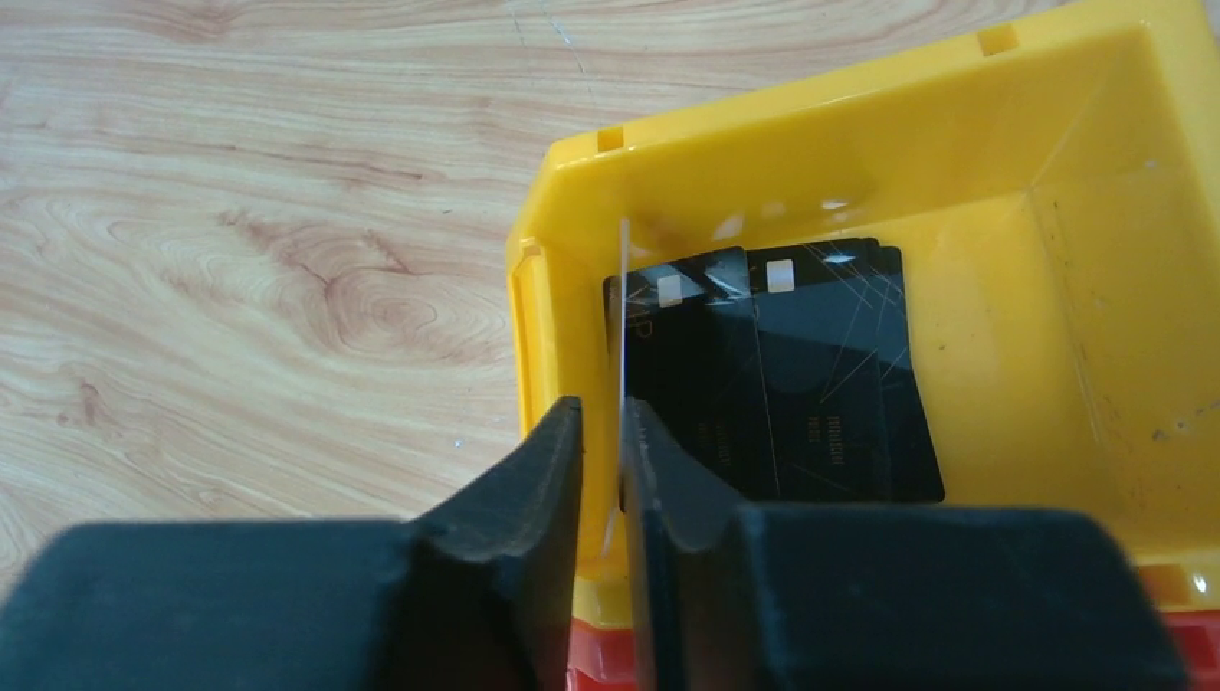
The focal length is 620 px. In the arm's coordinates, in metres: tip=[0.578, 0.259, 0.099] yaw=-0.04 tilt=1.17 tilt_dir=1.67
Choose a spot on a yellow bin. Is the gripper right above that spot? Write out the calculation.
Yellow bin: pixel (1108, 187)
Going straight down, the gripper lands at: (656, 446)
Error right in the picture: about 0.127 m
Error up in the picture: about 0.053 m
Picture right, in the arm's axes = (cos(yaw), sin(yaw)) = (cos(-0.04), sin(-0.04)) = (0.999, -0.040)
Picture up, in the arm's axes = (-sin(yaw), cos(yaw)) = (0.040, 0.999)
Move = error right * picture right + error up * picture up = 0.127 * (0.999, -0.040) + 0.053 * (0.040, 0.999) = (0.129, 0.048) m
Target = tip + move = (0.578, 0.259) + (0.129, 0.048) = (0.707, 0.307) m
Distance to move = sqrt(0.129^2 + 0.048^2) = 0.138 m
Lined up (within 0.02 m)? 0.138 >= 0.02, so no
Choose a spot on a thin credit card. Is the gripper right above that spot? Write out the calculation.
Thin credit card: pixel (623, 310)
Going straight down, the gripper lands at: (656, 446)
Error right in the picture: about -0.007 m
Error up in the picture: about 0.046 m
Picture right, in the arm's axes = (cos(yaw), sin(yaw)) = (cos(-0.04), sin(-0.04)) = (0.999, -0.040)
Picture up, in the arm's axes = (-sin(yaw), cos(yaw)) = (0.040, 0.999)
Move = error right * picture right + error up * picture up = -0.007 * (0.999, -0.040) + 0.046 * (0.040, 0.999) = (-0.005, 0.046) m
Target = tip + move = (0.578, 0.259) + (-0.005, 0.046) = (0.573, 0.305) m
Distance to move = sqrt((-0.005)^2 + 0.046^2) = 0.046 m
Lined up (within 0.02 m)? 0.046 >= 0.02, so no
